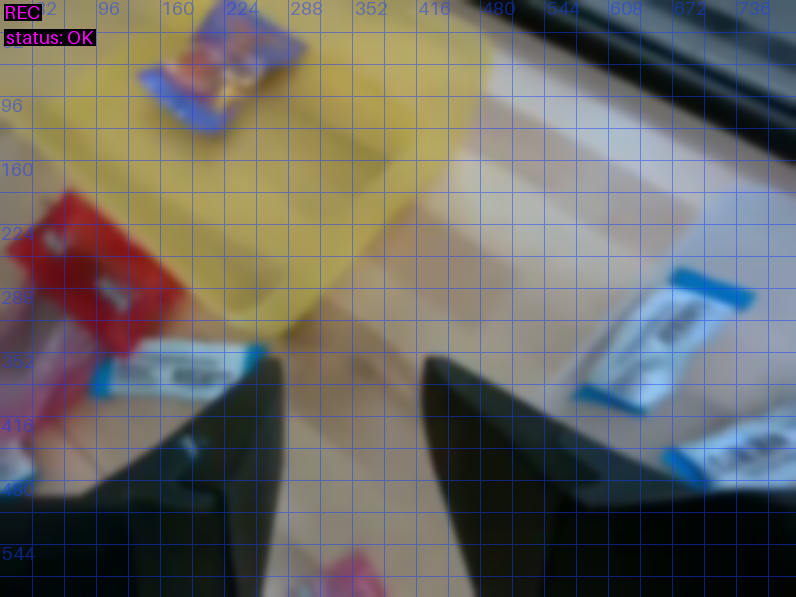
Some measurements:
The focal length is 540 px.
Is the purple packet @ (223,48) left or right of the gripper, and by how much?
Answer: Left 7.1 centimeters
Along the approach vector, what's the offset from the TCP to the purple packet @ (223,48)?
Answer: Around 28.0 centimeters
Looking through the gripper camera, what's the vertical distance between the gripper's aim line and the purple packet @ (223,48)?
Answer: Up 8.3 centimeters
